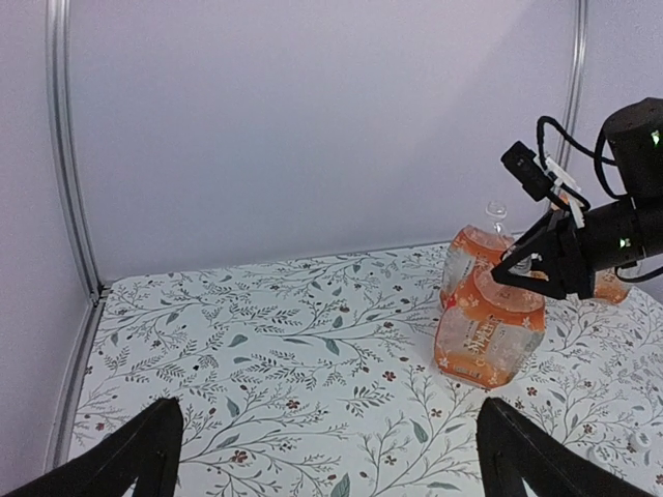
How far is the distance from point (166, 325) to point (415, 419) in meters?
0.368

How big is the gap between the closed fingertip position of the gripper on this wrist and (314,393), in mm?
322

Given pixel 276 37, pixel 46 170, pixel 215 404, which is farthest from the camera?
pixel 276 37

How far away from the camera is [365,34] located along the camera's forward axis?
559 millimetres

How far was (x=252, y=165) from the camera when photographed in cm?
59.9

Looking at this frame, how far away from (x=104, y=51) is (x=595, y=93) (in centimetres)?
114.0

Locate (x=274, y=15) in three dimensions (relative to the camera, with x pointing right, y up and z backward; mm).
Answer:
(-90, 380, -497)

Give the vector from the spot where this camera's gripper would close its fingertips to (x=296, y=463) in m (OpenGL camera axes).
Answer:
(-0.032, -0.166, -0.210)

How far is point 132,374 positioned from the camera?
1.254ft

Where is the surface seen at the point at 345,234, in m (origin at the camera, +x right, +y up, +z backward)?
(0.035, 0.020, -0.724)

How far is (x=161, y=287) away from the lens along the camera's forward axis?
0.563m

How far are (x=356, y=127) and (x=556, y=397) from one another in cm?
55.5

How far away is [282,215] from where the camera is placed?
660mm

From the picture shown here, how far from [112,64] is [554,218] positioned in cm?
63.4

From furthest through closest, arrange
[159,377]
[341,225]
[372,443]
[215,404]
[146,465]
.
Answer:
1. [341,225]
2. [159,377]
3. [215,404]
4. [372,443]
5. [146,465]

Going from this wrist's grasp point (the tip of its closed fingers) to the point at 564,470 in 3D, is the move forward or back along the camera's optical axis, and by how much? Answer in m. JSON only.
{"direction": "back", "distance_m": 0.042}

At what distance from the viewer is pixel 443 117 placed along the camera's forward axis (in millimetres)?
684

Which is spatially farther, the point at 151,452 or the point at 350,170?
the point at 350,170

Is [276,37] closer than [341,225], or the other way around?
[276,37]

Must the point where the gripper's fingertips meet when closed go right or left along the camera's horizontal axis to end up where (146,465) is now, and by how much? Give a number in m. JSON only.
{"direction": "left", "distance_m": 0.049}

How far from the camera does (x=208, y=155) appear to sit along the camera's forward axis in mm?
565

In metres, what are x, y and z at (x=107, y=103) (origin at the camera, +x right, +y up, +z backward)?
(-0.359, 0.229, -0.465)

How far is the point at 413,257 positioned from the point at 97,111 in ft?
2.154

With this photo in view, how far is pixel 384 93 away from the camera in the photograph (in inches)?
24.48

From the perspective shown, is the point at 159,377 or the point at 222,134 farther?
the point at 222,134

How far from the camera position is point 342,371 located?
427 mm

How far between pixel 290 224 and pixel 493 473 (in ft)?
2.016
